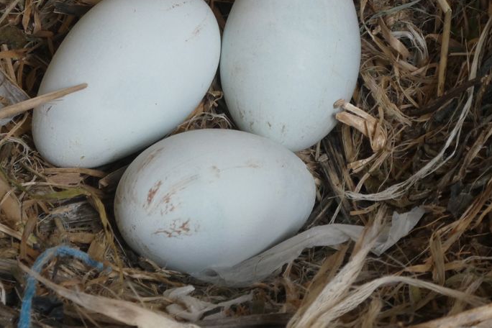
> The egg with brown stains @ x=212, y=198 — how wide is it in reality? I need it in cm.
4.1
> Please, the length of the white plastic fragment @ x=305, y=242? I need it in cm.
7.2
> What's your best estimate of how long the egg with brown stains @ x=212, y=198 is? I need it in cm.
6.0
